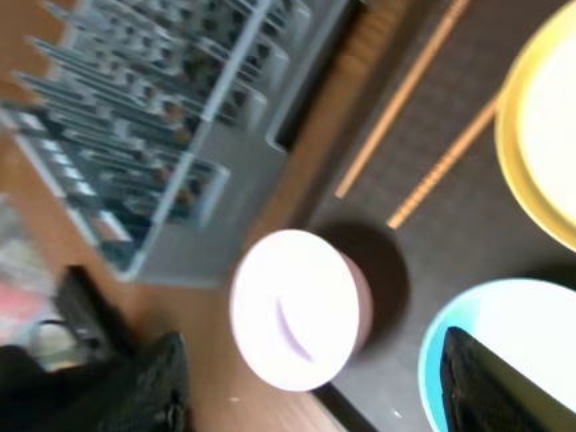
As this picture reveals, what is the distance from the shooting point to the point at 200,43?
1.620 ft

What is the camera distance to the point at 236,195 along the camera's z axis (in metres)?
0.400

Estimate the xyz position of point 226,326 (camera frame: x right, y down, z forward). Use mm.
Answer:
(-61, 109, 436)

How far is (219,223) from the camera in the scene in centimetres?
40.5

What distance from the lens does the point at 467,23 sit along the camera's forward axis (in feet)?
1.052

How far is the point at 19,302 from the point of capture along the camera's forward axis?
1042mm

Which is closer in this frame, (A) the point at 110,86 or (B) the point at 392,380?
(B) the point at 392,380

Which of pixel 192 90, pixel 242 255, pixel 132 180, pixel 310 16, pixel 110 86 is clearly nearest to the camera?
pixel 310 16

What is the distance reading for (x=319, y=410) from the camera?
35.7cm

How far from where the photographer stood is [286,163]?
415 mm

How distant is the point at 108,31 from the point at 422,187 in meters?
0.534

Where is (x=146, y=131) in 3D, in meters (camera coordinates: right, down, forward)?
(-0.176, -0.105, 0.543)

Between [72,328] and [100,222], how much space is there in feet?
0.639

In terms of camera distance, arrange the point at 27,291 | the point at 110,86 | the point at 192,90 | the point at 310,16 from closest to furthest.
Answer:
the point at 310,16 < the point at 192,90 < the point at 110,86 < the point at 27,291

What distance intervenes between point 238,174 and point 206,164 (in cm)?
3.3

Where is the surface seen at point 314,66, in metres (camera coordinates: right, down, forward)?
(0.024, -0.135, 0.385)

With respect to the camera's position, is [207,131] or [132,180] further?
[132,180]

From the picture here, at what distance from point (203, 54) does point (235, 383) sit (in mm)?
355

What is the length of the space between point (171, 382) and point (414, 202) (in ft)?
0.893

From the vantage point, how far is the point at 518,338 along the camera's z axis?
266mm

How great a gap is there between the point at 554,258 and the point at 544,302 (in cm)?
4.2

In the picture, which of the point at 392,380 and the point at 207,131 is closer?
the point at 392,380

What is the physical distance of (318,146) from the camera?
39.3 centimetres
